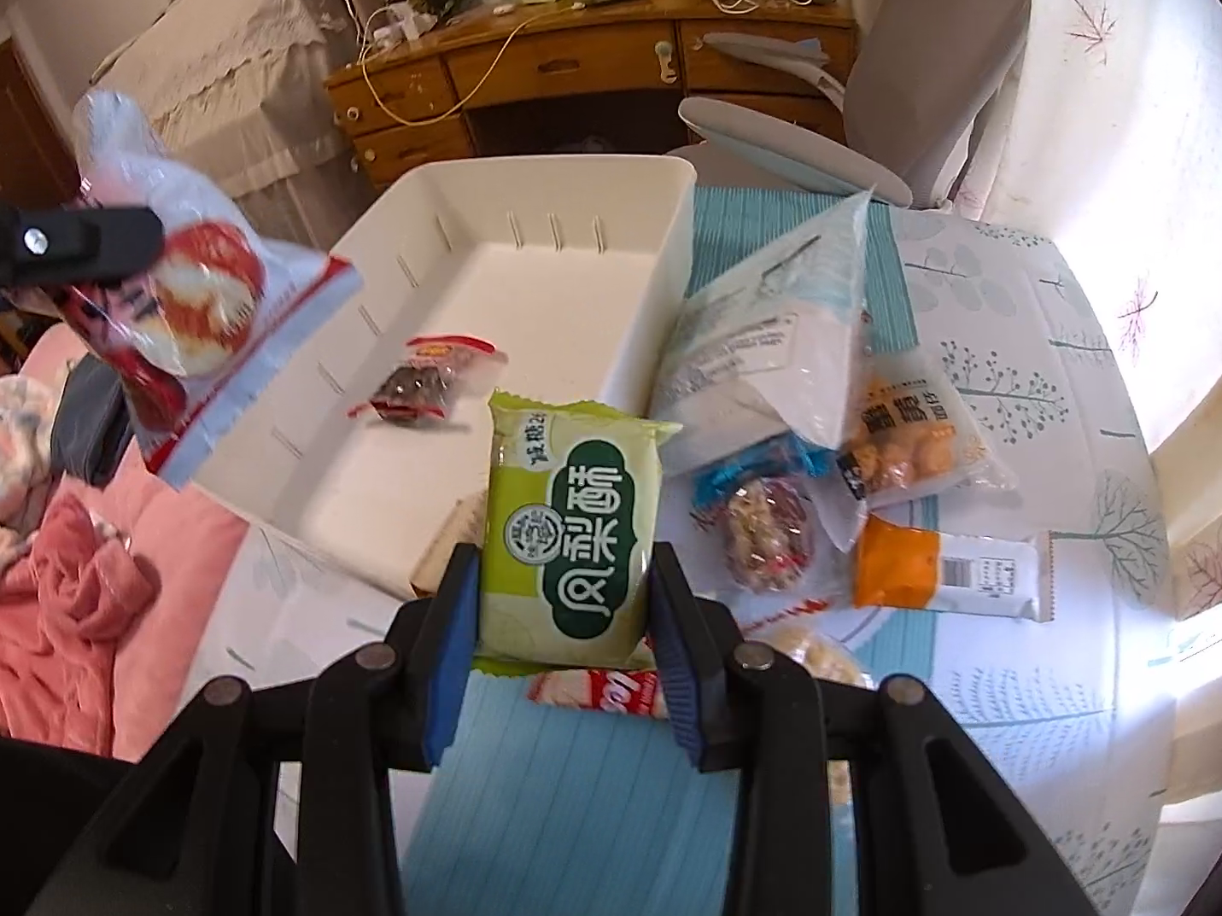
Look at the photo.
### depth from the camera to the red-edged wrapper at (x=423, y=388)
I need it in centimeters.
About 33.1 centimeters

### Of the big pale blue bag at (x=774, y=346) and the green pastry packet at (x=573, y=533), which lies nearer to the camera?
The green pastry packet

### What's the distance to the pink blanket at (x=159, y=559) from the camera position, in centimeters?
About 48.8 centimeters

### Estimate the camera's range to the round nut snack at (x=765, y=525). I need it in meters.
About 0.216 meters

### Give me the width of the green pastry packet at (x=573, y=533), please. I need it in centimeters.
About 3.7 centimeters

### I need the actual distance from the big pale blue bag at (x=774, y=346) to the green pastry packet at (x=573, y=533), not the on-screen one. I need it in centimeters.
About 11.7 centimeters

